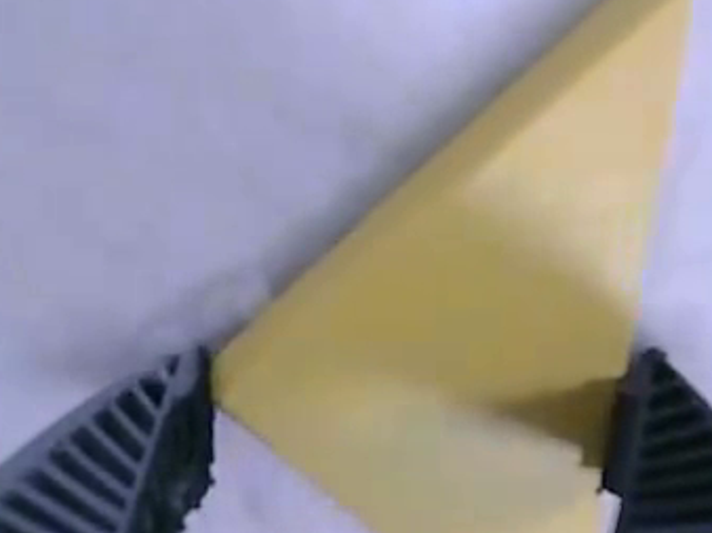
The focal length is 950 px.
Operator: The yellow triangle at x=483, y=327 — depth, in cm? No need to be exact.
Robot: 12
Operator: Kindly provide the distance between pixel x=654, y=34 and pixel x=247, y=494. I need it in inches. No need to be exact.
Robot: 3
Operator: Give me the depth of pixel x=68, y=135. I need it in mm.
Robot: 108
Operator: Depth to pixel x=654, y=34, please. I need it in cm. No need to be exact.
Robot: 10
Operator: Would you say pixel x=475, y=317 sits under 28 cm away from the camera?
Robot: yes
